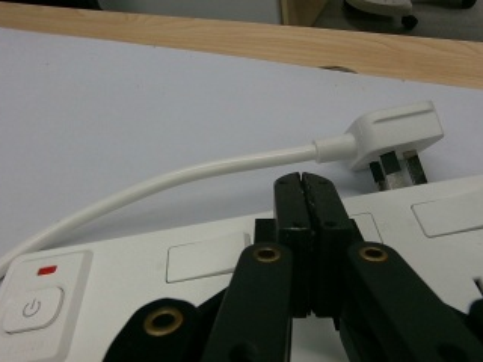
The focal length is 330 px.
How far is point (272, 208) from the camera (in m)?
0.156
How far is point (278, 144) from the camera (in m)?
0.182
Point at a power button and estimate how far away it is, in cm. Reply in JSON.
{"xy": [33, 308], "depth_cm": 10.6}
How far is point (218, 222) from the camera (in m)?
0.121
